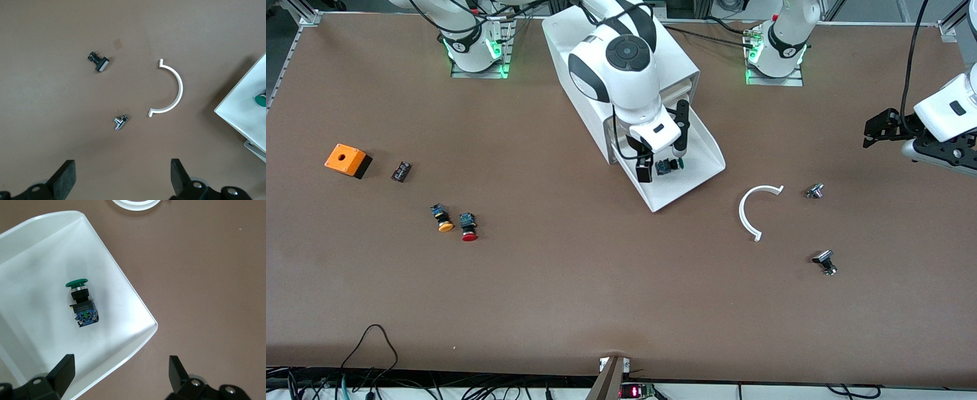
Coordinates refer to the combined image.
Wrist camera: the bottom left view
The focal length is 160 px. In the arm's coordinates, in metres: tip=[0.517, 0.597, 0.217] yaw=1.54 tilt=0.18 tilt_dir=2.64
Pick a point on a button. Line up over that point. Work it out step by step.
Button: pixel (81, 303)
Where the gripper would land: (121, 333)
Gap right in the image ≈ -0.070 m
Gap up in the image ≈ 0.060 m
Image right, in the arm's axes = (cos(yaw), sin(yaw)) = (cos(1.54), sin(1.54)) = (0.031, 1.000)
Image up, in the arm's axes = (-sin(yaw), cos(yaw)) = (-1.000, 0.031)
Move = gap right × image right + gap up × image up = -0.070 × (0.031, 1.000) + 0.060 × (-1.000, 0.031) = (-0.062, -0.068) m
Goal = tip + move = (0.517, 0.597) + (-0.062, -0.068) = (0.455, 0.529) m
Distance to move = √((-0.062)² + (-0.068)²) = 0.092 m
Lined up before the move (within 0.02 m)? 0.092 ≥ 0.02, so no
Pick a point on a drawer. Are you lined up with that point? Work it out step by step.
Drawer: pixel (41, 262)
Where the gripper would land: (121, 333)
Gap right in the image ≈ -0.158 m
Gap up in the image ≈ 0.143 m
Image right, in the arm's axes = (cos(yaw), sin(yaw)) = (cos(1.54), sin(1.54)) = (0.031, 1.000)
Image up, in the arm's axes = (-sin(yaw), cos(yaw)) = (-1.000, 0.031)
Move = gap right × image right + gap up × image up = -0.158 × (0.031, 1.000) + 0.143 × (-1.000, 0.031) = (-0.148, -0.154) m
Goal = tip + move = (0.517, 0.597) + (-0.148, -0.154) = (0.369, 0.443) m
Distance to move = √((-0.148)² + (-0.154)²) = 0.214 m
Lined up (within 0.02 m)? 0.214 ≥ 0.02, so no
